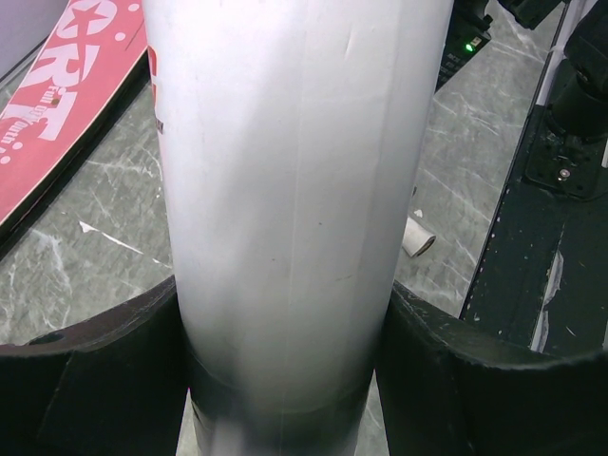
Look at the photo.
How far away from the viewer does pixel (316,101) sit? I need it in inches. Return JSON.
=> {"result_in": 2.5}
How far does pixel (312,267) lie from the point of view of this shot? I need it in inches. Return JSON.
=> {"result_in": 3.1}
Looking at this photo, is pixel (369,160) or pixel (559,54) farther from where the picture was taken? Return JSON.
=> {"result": "pixel (559,54)"}
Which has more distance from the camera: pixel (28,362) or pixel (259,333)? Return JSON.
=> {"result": "pixel (259,333)"}
